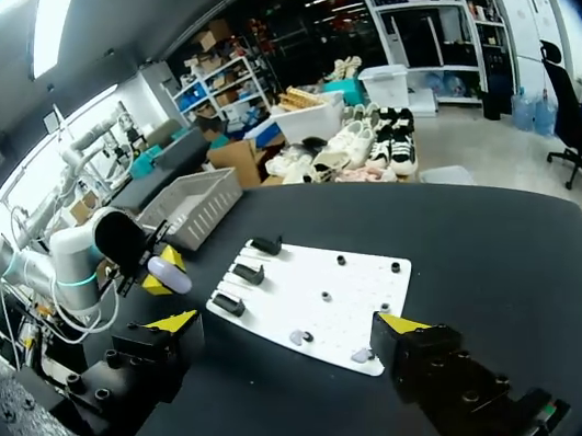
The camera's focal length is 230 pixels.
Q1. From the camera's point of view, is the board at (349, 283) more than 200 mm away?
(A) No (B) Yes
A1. B

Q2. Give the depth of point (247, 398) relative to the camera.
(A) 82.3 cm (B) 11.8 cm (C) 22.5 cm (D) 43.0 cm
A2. C

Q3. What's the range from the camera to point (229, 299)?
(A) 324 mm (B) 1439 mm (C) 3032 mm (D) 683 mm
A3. A

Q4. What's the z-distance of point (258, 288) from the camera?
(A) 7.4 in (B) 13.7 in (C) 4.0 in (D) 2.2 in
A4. B

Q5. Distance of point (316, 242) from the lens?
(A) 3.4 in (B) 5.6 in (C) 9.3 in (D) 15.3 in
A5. D

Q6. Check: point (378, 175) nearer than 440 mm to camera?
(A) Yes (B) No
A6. B

